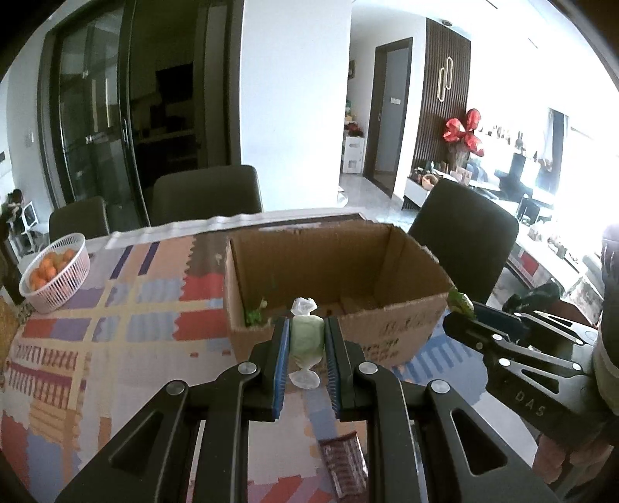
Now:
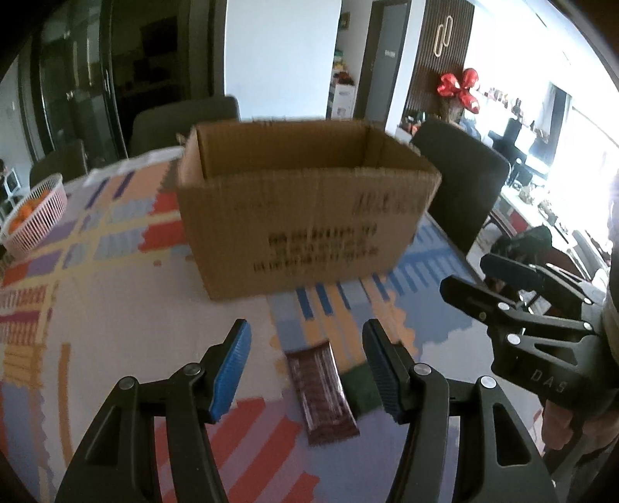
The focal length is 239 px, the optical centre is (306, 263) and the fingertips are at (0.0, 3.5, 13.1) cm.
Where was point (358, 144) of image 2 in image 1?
[379, 243]
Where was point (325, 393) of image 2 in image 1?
[352, 472]
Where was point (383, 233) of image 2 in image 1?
[403, 342]
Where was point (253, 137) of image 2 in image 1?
[283, 246]
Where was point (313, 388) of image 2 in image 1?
[342, 468]
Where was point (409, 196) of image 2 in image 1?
[427, 314]
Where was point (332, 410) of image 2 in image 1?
[358, 483]
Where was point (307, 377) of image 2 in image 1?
[337, 460]
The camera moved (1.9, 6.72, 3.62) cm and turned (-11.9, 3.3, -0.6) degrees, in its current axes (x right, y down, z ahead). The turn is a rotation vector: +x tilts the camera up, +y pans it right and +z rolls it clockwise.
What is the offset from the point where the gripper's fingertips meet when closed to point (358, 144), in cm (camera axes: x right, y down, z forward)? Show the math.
In image 1: (379, 243)
Lens distortion: too large to triangulate
Depth by eye ≈ 29.4 cm
Right of the camera ≈ 7.1 cm
Down from the camera ≈ -16.4 cm
Offset = (right, down, depth) − fingertips = (7.1, -16.4, 29.4) − (0.0, 3.5, 13.1) = (7.1, -19.9, 16.3) cm
Is that point where the fingertips would close? no
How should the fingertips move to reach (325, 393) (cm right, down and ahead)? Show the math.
In image 1: (352, 472)
Lens distortion: too large to triangulate
Depth by eye ≈ 18.5 cm
Right of the camera ≈ 1.6 cm
Down from the camera ≈ 11.4 cm
Offset = (right, down, depth) − fingertips = (1.6, 11.4, 18.5) − (0.0, 3.5, 13.1) = (1.6, 7.9, 5.4) cm
Is that point where the fingertips would close? no
